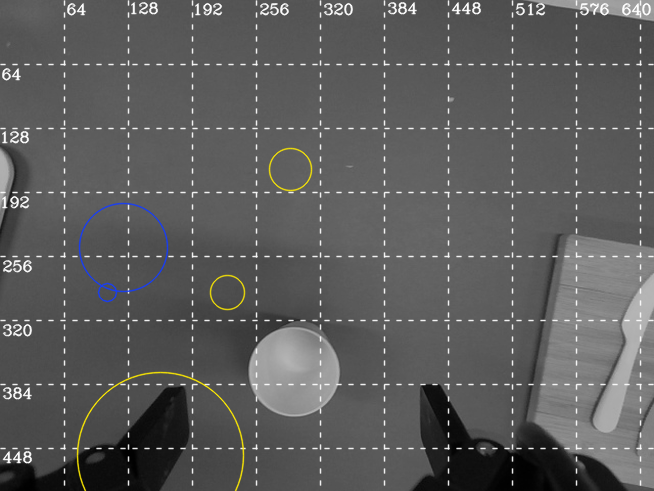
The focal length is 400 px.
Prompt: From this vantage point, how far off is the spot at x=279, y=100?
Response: 0.409 metres

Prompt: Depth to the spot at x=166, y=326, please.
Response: 0.412 metres

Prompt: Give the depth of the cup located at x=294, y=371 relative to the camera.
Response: 0.405 metres

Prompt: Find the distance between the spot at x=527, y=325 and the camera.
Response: 0.407 metres

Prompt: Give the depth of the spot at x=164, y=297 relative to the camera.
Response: 0.412 metres

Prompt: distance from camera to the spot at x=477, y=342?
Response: 0.408 metres

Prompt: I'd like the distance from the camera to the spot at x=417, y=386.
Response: 0.409 metres

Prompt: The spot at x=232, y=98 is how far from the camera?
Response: 0.410 metres

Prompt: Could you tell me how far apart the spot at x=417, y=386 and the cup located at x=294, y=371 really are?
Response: 0.128 metres

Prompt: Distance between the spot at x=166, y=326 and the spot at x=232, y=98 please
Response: 0.248 metres

